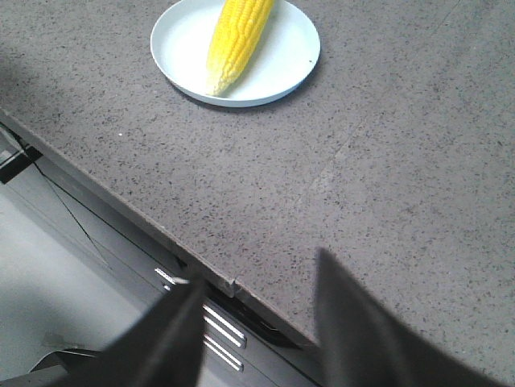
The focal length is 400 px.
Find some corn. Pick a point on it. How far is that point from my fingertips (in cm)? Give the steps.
Where the fingertips would meet: at (265, 293), depth ≈ 11.7 cm
Corn: at (244, 18), depth ≈ 40.8 cm
Ahead = object depth − fingertip depth = 40.8 − 11.7 = 29.1 cm
Right of the fingertips ≈ -1.4 cm
Down from the fingertips ≈ -20.1 cm
Distance = √(ahead² + right² + down²) = √(29.1² + (-1.4)² + (-20.1)²) = 35.4 cm
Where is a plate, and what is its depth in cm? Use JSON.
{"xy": [286, 52], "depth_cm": 45.3}
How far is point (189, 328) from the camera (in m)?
0.092
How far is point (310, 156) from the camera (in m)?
0.379
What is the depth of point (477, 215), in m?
0.353
